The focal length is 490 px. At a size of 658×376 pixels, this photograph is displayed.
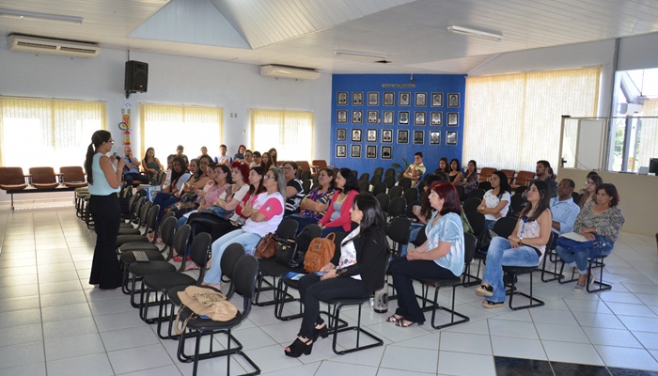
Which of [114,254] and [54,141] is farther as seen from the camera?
[54,141]

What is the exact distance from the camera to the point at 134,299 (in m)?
5.15

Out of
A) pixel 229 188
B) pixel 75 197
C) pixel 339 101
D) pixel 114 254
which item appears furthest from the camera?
pixel 339 101

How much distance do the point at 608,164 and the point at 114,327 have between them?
9.59m

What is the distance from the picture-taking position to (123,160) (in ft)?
18.0

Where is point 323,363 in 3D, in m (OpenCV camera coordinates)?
(-0.04, 1.37, 3.85)

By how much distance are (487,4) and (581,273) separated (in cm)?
374

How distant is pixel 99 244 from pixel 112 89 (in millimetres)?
8244

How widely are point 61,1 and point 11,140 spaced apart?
5407mm

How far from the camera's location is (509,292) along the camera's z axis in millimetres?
5637

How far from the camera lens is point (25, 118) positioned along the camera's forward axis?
37.7 ft

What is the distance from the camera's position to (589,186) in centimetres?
662

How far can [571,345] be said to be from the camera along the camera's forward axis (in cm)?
432

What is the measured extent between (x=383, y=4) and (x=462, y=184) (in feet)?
15.7

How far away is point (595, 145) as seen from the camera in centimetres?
1020

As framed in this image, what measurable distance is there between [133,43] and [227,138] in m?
3.80

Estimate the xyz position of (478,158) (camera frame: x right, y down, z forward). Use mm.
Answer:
(4530, -895, 14922)

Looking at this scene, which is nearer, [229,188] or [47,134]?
[229,188]

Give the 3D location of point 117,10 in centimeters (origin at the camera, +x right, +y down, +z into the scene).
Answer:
(-352, -294, 820)

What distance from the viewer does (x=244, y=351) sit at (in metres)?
4.02

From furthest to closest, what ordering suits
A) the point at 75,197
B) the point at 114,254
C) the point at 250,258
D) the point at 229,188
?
the point at 75,197 → the point at 229,188 → the point at 114,254 → the point at 250,258

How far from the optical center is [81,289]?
214 inches

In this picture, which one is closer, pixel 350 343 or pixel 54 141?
pixel 350 343
